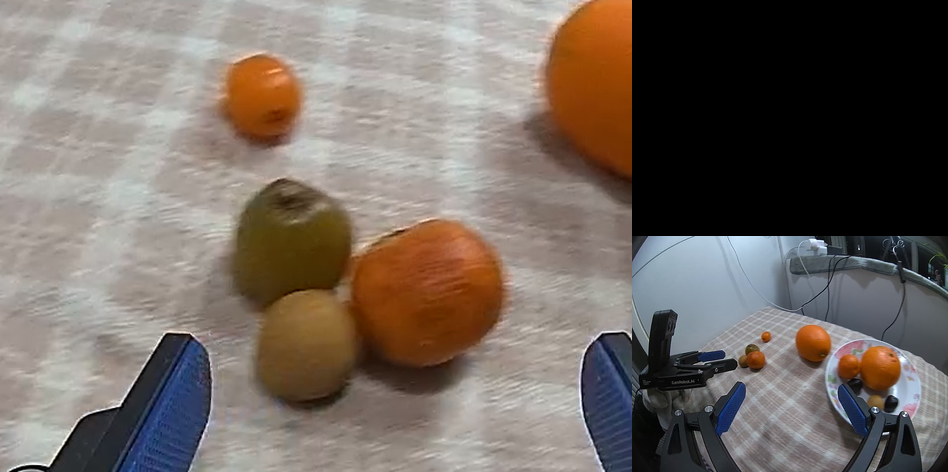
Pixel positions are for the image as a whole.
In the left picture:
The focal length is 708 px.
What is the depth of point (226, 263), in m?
0.184
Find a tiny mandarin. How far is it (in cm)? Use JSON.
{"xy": [262, 95], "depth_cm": 21.3}
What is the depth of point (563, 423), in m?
0.171
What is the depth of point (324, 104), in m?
0.240
